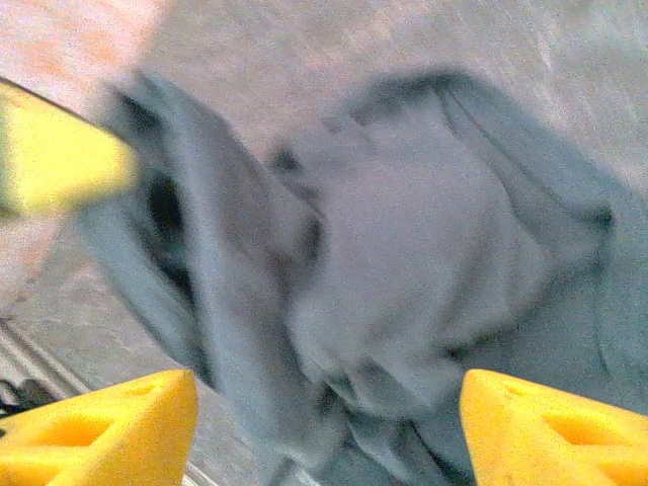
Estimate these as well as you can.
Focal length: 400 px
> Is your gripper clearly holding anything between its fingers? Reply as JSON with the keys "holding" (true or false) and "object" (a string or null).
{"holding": false, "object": null}
> At what distance from the camera does the surface at 515,19 appear? Roughly is fine.
304 mm
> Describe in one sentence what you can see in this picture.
A crumpled grey-blue piece of fabric, possibly a garment, lies on a greyish surface in front of yellow gripper fingers, with another blurry yellow object at the left edge.
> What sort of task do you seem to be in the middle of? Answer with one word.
Folding
